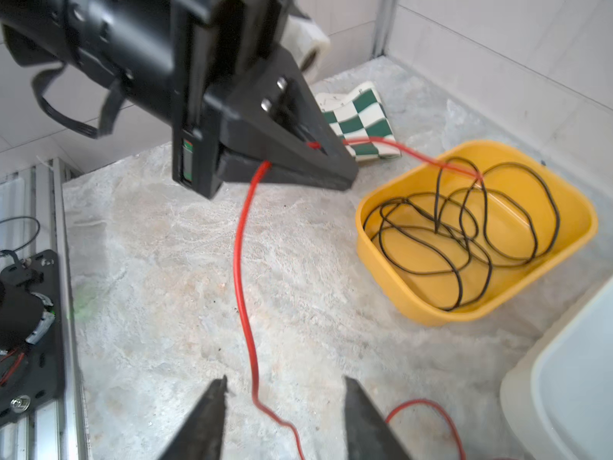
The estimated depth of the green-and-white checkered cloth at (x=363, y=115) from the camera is 48 cm.
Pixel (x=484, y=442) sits 25 cm from the camera.
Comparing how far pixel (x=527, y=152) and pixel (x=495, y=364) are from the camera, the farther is pixel (x=527, y=152).
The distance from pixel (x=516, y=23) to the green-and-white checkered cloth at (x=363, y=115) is 25 cm.
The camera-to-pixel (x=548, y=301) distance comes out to 33 cm.
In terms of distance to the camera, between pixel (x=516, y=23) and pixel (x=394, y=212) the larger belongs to pixel (x=516, y=23).
